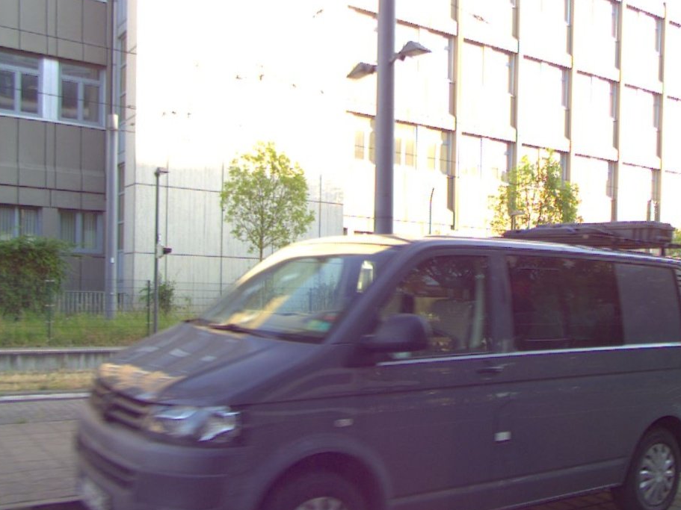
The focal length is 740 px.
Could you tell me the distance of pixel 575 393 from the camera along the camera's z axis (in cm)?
480

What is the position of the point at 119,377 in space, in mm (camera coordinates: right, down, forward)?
(-1208, 651, 4012)

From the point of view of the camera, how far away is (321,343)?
3760 millimetres

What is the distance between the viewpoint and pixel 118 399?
3.93m

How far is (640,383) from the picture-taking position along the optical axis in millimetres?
5175

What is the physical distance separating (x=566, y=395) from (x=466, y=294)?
0.88m

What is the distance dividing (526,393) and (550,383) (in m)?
0.24

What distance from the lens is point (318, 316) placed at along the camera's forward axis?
3927 millimetres

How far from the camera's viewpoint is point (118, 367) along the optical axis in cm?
414

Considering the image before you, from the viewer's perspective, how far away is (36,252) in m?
22.3

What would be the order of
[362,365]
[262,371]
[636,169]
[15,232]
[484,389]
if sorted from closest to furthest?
[262,371] < [362,365] < [484,389] < [15,232] < [636,169]

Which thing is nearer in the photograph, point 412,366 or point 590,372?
point 412,366

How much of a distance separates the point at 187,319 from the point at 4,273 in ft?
62.5

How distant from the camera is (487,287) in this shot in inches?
179

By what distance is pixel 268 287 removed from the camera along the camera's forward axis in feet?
15.5

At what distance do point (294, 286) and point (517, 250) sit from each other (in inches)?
55.3

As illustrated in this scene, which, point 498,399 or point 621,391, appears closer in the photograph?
point 498,399

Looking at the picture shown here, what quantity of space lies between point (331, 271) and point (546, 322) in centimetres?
146

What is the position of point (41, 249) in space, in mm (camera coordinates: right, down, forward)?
(-9095, -125, 22471)

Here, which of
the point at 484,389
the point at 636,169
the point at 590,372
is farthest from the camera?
the point at 636,169

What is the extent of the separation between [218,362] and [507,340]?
1.79m

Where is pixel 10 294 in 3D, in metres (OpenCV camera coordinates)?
(-9.94, 1.16, 22.09)

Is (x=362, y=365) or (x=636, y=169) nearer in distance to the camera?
(x=362, y=365)
